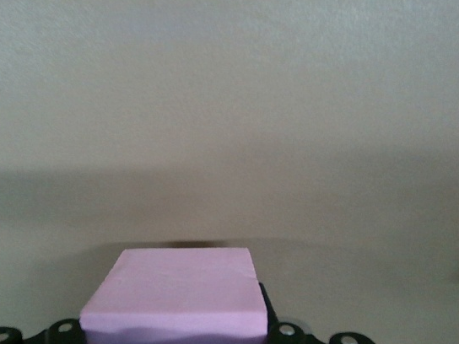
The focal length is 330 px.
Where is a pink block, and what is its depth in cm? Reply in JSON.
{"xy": [174, 314], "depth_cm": 10.7}
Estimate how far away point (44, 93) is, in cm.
16.8
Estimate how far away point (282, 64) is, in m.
0.164
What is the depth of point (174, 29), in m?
0.160
